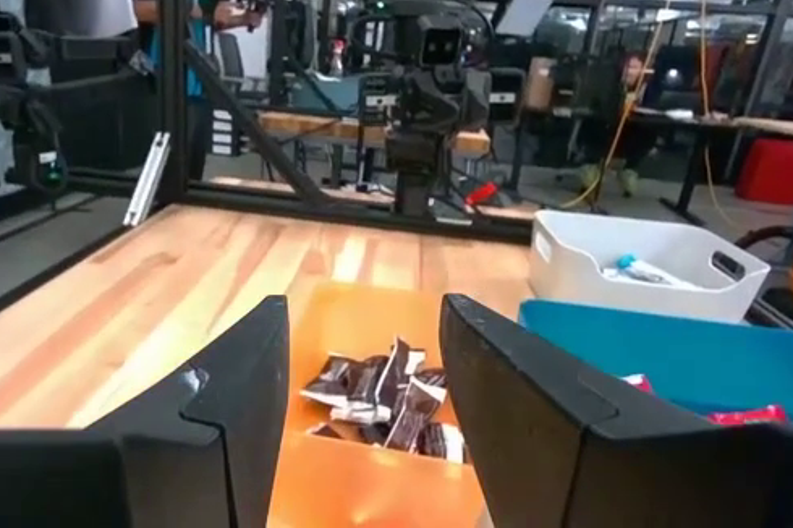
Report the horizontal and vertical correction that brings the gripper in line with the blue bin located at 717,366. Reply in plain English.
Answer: Go 29.0 cm right and 18.4 cm down.
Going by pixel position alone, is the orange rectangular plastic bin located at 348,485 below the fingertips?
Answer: Yes.
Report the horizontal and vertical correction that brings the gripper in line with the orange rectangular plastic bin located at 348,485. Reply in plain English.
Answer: Go 0.2 cm left and 15.3 cm down.
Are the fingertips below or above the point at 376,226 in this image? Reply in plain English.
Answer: In the image, the fingertips are below the point at 376,226.
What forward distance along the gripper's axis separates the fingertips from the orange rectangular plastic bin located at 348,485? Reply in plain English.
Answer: 10.5 cm forward.
